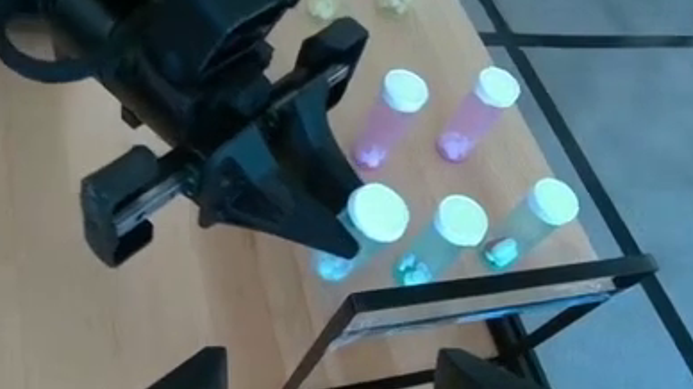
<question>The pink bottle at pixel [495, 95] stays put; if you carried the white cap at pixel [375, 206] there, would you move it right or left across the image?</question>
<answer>Right</answer>
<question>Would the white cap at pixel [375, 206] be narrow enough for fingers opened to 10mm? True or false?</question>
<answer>False</answer>
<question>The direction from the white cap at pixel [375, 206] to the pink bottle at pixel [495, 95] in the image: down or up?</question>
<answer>Up</answer>
